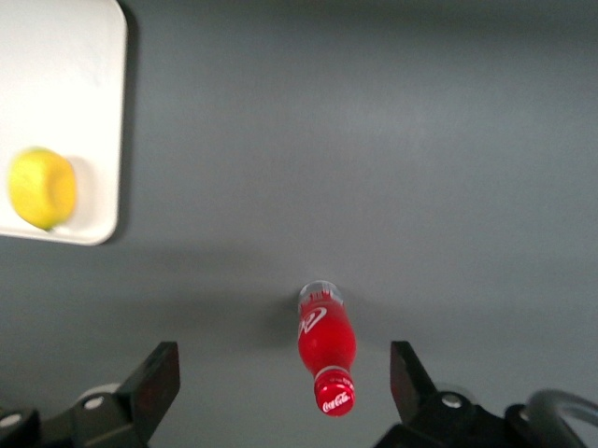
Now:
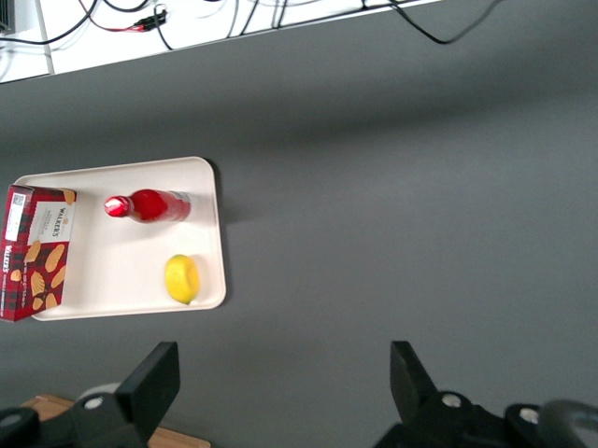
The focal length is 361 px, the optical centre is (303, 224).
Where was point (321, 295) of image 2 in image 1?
[263, 257]
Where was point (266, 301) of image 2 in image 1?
[178, 249]
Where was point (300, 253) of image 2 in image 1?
[243, 188]
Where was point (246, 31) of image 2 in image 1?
out of view
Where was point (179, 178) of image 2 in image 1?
[67, 22]
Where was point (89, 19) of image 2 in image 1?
out of view
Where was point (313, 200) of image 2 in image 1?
[280, 110]
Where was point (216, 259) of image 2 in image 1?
[109, 171]
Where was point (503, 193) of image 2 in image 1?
[552, 165]
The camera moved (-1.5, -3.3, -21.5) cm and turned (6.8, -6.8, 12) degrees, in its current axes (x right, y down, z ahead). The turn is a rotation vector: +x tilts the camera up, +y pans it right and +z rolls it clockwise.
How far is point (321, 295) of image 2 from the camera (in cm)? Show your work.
Match in image 1: (263, 257)
Lens distortion: small
Corrected for the turn = (263, 257) rotated by (-6.8, 6.8, -12) degrees = (318, 304)
Disparity in y = 304 − 295 = 9 px, too small to triangulate
Depth by eye ≈ 62.7 cm
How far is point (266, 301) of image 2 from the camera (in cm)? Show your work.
Match in image 1: (178, 249)
Lens distortion: small
Corrected for the turn = (178, 249) rotated by (-6.8, 6.8, -12) degrees = (234, 312)
Disparity in x = 234 − 266 = -32 px
Pixels from centre = 234 − 303 = -69 px
Depth = (focal length × move right − pixels from centre × move ahead) ÷ disparity = (361 × (-1.5) − (-69) × (-21.5)) ÷ (-32) = (-541.5 − 1483.5) ÷ (-32) = -2025 ÷ (-32) = 63.3 cm
